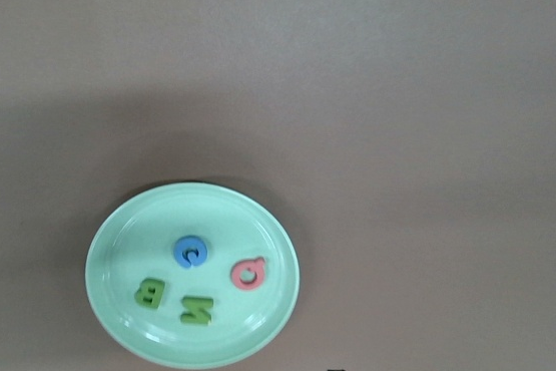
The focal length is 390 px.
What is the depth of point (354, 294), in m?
0.406
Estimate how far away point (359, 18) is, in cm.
30.4
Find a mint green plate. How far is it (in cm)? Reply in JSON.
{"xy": [131, 247], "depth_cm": 36.8}
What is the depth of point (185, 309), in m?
0.399
